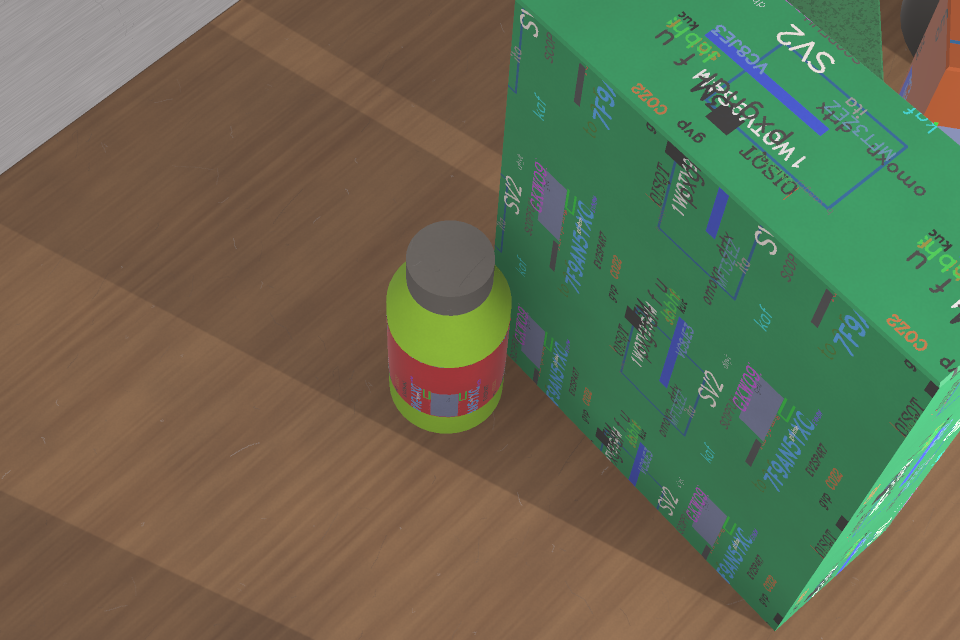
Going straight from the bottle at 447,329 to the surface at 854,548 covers 6.4 inches.
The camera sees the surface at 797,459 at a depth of 18.2 inches.
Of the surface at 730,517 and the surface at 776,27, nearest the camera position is the surface at 776,27.
